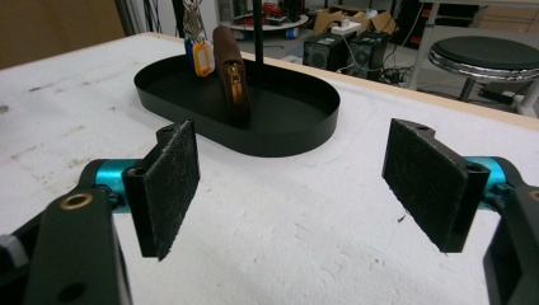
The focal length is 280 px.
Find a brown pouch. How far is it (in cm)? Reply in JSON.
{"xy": [229, 60], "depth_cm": 27.3}
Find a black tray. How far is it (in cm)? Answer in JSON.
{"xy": [300, 92], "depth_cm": 38.6}
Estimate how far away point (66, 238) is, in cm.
5.6
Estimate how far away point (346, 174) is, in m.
0.258
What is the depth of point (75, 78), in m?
0.464
